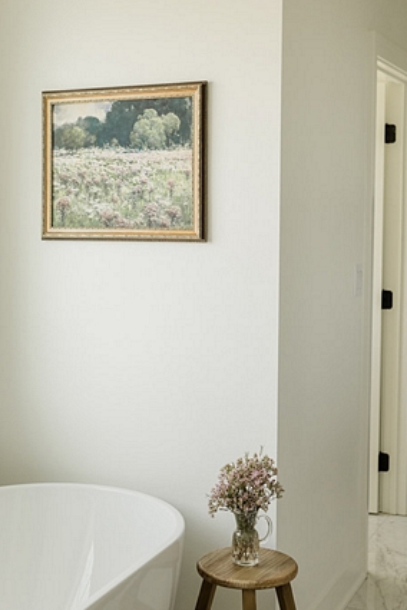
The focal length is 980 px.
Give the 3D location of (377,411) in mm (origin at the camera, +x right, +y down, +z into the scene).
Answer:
(821, 501, 4681)

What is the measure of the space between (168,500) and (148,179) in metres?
0.99

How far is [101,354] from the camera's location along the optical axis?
3129 mm

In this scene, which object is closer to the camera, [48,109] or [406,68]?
[48,109]

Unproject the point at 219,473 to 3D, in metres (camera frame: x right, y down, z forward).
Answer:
(0.05, 0.50, 2.96)

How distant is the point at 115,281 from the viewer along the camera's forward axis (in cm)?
308

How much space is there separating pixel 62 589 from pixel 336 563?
106 cm

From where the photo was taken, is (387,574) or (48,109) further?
(387,574)

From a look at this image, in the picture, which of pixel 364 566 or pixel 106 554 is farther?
pixel 364 566

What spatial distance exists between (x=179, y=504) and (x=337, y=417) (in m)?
0.73

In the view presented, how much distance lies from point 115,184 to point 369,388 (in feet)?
4.60

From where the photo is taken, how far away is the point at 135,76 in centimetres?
299

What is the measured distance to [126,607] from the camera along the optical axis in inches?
91.0

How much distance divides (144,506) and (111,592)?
643mm

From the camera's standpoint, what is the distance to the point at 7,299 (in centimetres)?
327

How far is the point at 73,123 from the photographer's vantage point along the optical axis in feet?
10.1

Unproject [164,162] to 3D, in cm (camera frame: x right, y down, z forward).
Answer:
(-12, -43, 296)

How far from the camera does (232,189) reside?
2.88 m

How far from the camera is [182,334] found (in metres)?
2.99

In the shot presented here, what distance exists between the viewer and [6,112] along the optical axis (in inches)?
127

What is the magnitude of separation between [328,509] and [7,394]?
1157 mm
